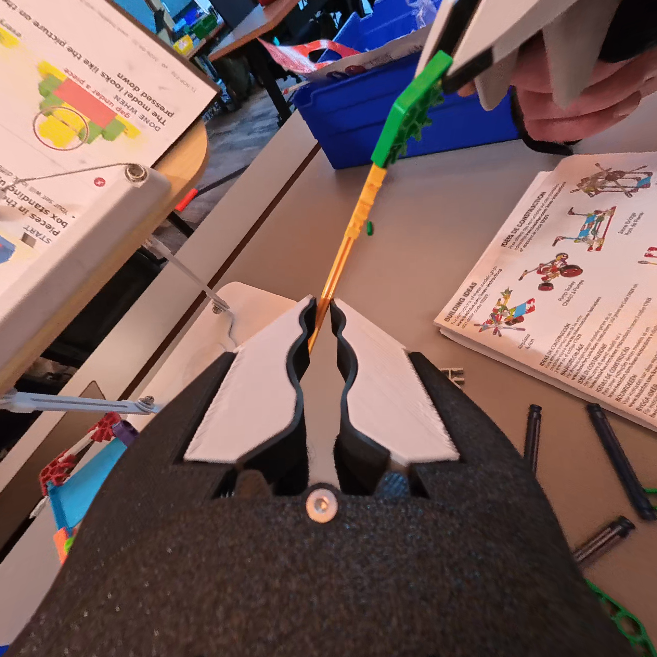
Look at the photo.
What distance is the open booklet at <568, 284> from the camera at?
187 mm
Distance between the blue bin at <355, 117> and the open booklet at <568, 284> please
290 mm
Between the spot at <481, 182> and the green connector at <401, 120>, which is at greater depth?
the spot at <481, 182>
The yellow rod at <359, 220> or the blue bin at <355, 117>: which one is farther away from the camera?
the blue bin
